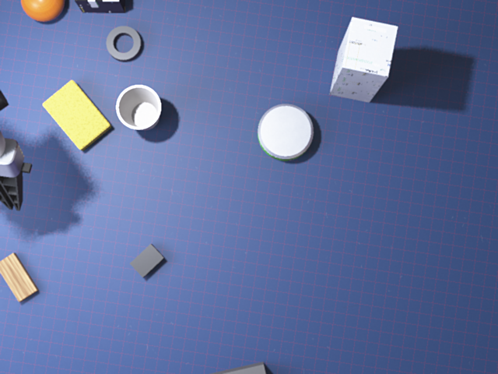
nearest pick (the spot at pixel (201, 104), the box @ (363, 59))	the box @ (363, 59)
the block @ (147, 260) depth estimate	150 centimetres
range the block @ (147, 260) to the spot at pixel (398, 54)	51 centimetres
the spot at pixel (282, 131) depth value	150 centimetres
